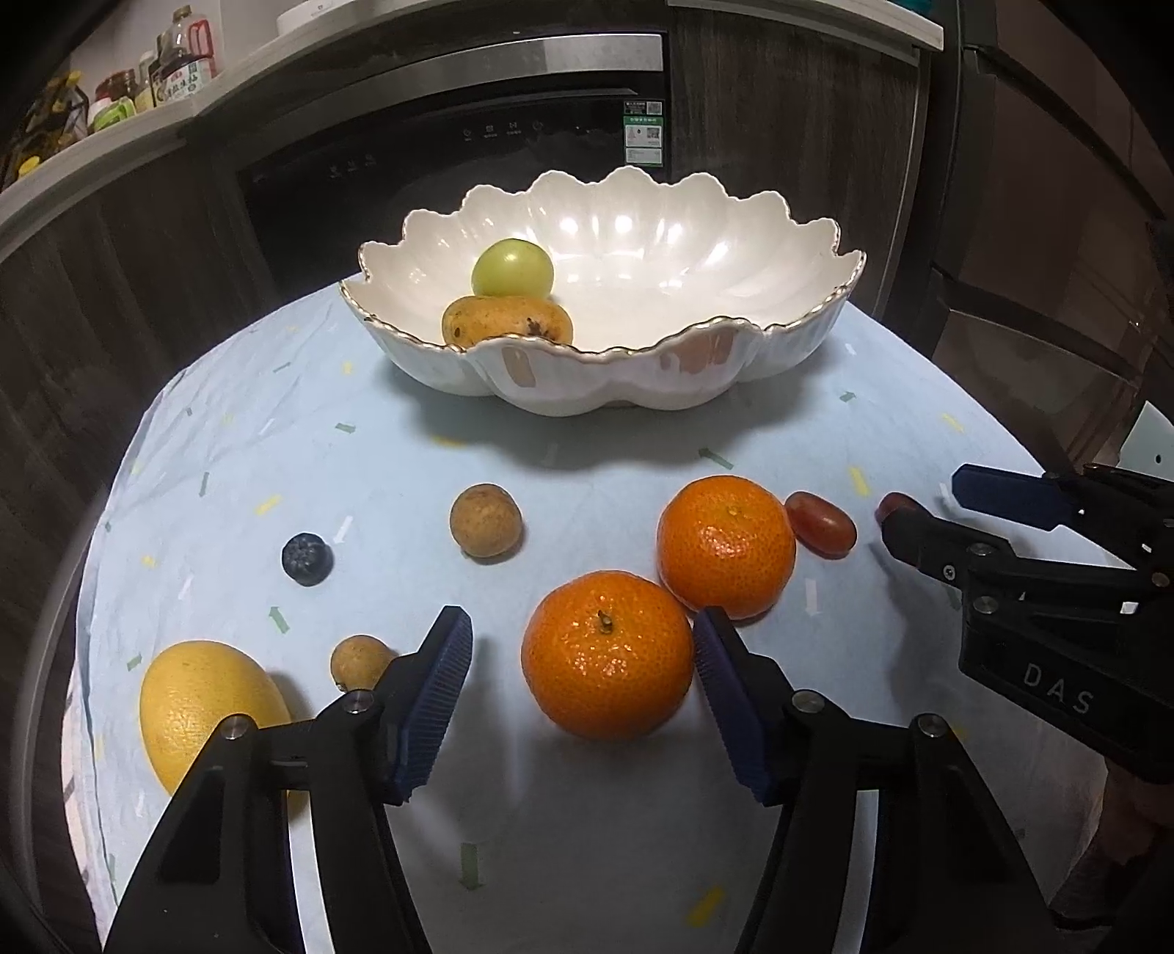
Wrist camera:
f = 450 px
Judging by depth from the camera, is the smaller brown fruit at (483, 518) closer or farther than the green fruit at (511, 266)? closer
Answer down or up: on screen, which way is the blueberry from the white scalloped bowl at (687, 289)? down
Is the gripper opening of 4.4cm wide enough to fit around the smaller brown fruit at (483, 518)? Yes
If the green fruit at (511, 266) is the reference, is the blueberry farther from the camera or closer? closer
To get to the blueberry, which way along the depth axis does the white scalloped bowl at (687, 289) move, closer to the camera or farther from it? closer
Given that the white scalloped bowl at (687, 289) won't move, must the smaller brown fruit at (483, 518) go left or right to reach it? right
